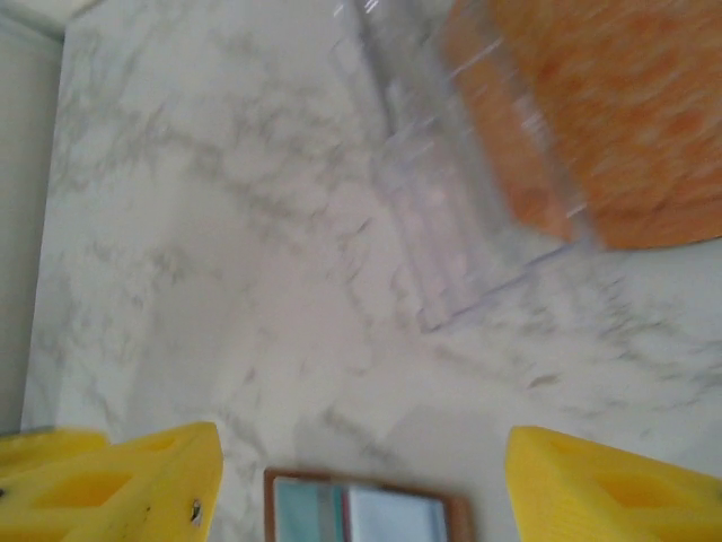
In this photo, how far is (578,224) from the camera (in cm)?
22.2

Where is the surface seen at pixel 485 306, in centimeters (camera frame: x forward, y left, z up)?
(25.1, -7.1, -1.8)

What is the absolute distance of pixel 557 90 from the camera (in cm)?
23.2

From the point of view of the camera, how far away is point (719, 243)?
7.60 inches

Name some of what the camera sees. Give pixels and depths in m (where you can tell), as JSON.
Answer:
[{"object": "clear sleeve", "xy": [451, 226]}, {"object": "holder", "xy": [361, 510], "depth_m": 0.272}]

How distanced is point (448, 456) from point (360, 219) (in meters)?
0.16

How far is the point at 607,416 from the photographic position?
212mm

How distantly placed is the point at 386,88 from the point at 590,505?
29.1cm

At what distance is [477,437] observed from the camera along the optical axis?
0.25 meters

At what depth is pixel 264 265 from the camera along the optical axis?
1.176 ft

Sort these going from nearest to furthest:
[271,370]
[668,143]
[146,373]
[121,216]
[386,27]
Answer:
[668,143] → [386,27] → [271,370] → [146,373] → [121,216]

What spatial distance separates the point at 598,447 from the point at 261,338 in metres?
0.30

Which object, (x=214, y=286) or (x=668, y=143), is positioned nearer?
(x=668, y=143)

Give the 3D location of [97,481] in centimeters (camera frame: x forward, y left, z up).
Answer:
(7.1, 4.3, -3.4)

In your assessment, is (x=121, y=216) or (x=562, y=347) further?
(x=121, y=216)

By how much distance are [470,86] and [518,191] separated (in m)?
0.07

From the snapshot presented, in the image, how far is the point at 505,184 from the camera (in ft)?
0.80

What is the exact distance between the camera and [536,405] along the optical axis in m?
0.23
